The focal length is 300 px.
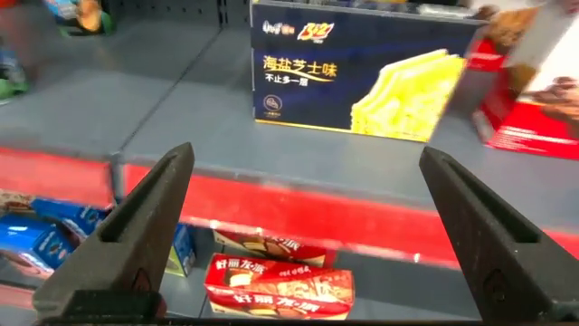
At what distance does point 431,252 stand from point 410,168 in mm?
69

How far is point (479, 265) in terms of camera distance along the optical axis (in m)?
0.084

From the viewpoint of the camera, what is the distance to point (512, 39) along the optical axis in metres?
0.363

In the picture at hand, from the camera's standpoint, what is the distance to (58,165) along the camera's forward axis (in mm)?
247

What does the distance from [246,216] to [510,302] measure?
19.7 centimetres

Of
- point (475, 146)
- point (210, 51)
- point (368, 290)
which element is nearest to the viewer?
point (475, 146)

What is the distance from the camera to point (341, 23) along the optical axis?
0.216 meters

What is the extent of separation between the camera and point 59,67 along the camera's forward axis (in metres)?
0.341

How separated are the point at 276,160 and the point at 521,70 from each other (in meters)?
0.217

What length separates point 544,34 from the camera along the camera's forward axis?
22.6 centimetres

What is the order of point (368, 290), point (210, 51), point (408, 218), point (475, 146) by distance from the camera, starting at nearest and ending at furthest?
point (408, 218)
point (475, 146)
point (210, 51)
point (368, 290)

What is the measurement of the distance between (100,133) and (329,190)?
21.0cm

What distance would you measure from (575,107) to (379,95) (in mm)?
155

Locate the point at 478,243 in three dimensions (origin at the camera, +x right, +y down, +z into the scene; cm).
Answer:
(5.5, 2.3, 8.5)

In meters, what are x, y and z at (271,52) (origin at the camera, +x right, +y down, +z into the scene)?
(-0.012, -0.089, 0.239)

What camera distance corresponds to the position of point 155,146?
0.851ft

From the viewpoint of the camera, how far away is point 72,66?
13.58 inches

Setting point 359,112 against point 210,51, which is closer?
point 359,112

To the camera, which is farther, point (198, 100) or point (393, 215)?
point (198, 100)

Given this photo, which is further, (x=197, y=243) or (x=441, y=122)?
(x=197, y=243)

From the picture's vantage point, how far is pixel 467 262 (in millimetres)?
90

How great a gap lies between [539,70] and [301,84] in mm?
183

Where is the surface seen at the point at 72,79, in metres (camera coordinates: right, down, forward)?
(-0.237, -0.093, 0.327)
